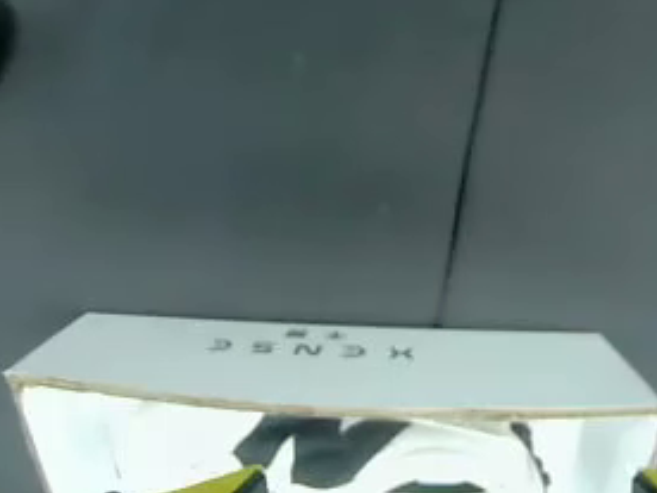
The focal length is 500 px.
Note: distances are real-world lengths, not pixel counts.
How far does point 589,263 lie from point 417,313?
0.115 m

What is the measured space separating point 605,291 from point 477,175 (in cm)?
11.6

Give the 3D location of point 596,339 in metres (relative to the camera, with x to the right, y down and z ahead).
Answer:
(0.170, 0.059, 0.286)

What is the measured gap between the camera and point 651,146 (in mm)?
265

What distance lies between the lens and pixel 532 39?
0.266 meters

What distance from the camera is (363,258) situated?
310 millimetres

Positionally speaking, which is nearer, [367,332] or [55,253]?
[367,332]

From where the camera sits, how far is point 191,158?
0.314m

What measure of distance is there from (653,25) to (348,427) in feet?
1.029

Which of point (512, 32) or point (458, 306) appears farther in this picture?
point (458, 306)

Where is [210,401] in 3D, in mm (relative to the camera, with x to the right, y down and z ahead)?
(-60, 73, 233)

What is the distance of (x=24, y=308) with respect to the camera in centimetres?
36.2

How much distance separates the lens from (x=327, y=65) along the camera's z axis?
28.9cm

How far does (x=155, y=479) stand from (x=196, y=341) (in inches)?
4.21

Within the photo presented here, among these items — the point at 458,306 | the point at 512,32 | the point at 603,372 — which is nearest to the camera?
the point at 603,372

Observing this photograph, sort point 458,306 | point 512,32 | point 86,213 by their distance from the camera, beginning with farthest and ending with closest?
1. point 86,213
2. point 458,306
3. point 512,32

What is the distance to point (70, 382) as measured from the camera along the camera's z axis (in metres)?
0.247

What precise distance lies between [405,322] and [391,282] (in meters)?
0.028

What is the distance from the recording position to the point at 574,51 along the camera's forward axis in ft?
0.861

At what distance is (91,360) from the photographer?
0.272m

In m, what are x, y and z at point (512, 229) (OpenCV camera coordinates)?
(0.111, -0.011, 0.291)

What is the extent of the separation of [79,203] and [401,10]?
0.822 ft
